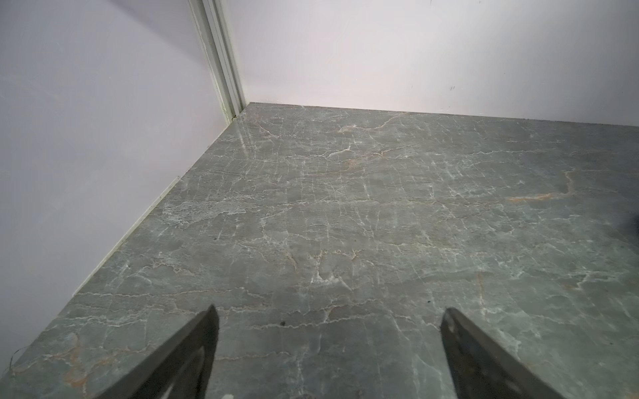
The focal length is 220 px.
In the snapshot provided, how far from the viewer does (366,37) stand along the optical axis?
0.36m

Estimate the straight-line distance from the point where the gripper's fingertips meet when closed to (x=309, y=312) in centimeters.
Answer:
9.5

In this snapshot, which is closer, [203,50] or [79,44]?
[79,44]

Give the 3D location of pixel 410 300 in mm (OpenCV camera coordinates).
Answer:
(71, 80, 185)

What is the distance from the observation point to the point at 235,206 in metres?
0.26

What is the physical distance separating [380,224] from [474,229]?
0.309 feet

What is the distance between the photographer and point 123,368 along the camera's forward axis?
0.16 meters

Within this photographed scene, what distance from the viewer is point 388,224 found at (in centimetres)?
23.7

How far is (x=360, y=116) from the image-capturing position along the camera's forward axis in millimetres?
399

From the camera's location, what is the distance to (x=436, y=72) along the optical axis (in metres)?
0.37

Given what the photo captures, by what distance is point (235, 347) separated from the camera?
6.55 inches

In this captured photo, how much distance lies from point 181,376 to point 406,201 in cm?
23.7

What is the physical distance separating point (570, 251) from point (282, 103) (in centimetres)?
45.1

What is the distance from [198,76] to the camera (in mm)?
371

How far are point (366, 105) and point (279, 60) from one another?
0.17m

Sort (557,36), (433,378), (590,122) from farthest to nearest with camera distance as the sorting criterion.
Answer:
(590,122) → (557,36) → (433,378)

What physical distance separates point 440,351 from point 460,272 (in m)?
0.07

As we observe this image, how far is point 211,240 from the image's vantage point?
0.758 feet

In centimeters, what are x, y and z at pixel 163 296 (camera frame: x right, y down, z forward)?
(-13.9, 8.1, 19.4)

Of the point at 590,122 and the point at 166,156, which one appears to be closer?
the point at 166,156

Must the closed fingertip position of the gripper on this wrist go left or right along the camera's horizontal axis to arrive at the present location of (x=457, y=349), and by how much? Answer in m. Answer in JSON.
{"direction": "right", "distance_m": 0.050}

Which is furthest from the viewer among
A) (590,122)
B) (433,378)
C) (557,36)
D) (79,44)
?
(590,122)

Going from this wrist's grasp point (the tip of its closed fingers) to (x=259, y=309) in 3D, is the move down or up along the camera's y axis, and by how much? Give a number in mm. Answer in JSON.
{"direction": "down", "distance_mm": 36}

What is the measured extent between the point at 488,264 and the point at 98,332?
1.085ft

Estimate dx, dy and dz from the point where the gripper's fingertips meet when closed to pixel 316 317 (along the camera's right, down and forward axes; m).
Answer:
(-0.005, 0.039, 0.085)

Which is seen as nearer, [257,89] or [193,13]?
[193,13]

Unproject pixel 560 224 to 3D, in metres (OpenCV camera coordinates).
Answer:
(0.245, 0.028, 0.232)
